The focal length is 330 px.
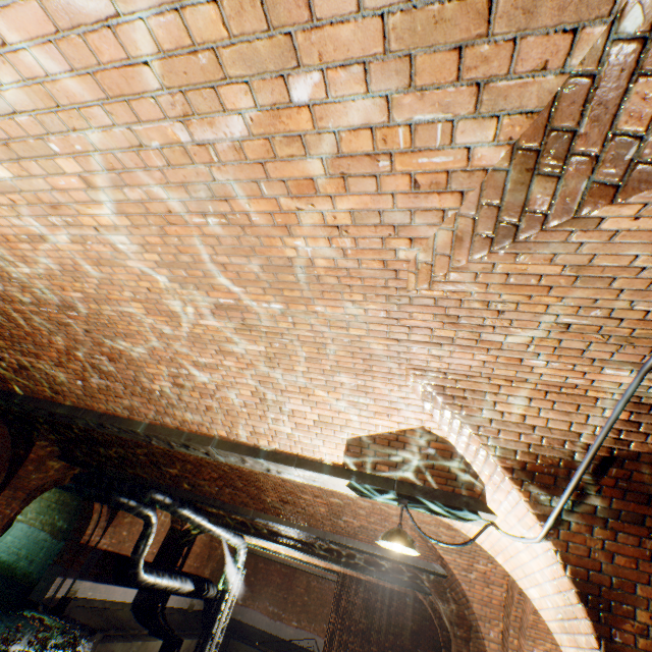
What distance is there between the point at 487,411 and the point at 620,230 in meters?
1.75

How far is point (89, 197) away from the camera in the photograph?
2.12 metres

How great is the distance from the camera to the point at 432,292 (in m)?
2.04

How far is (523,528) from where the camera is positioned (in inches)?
121

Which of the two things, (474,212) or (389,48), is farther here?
(474,212)

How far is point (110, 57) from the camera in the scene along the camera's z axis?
132 cm

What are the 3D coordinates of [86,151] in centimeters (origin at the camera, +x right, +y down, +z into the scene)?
(-132, -96, 179)

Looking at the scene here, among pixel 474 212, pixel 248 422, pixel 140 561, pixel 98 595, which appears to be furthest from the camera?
pixel 98 595

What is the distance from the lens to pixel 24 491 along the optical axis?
1059 cm

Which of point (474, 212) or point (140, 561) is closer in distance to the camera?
point (474, 212)

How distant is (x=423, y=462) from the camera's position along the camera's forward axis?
3.49m

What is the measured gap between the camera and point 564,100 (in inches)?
42.8

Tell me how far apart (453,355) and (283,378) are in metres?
1.69

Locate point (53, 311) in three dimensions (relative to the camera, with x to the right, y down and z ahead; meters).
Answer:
(-3.13, -0.17, 3.75)

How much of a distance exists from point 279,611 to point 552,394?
2828cm

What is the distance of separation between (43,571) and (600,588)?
18.8 m

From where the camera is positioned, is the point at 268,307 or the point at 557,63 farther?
the point at 268,307

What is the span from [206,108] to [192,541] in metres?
23.9

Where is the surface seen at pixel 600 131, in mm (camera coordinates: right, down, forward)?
(910, -643, 1080)

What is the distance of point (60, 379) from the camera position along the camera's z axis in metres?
5.00

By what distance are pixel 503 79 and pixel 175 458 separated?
29.8 ft

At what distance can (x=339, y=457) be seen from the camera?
12.9ft

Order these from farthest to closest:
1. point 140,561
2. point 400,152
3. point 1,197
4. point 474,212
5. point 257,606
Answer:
point 257,606, point 140,561, point 1,197, point 474,212, point 400,152
